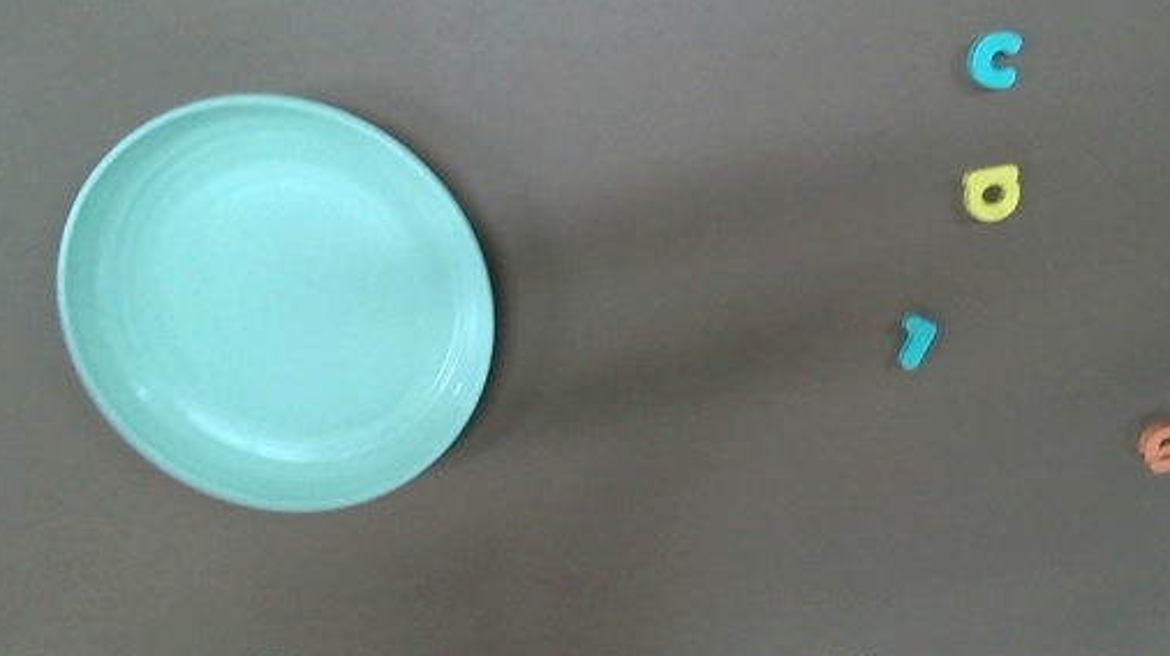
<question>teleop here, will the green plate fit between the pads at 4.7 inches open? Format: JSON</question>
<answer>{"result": false}</answer>
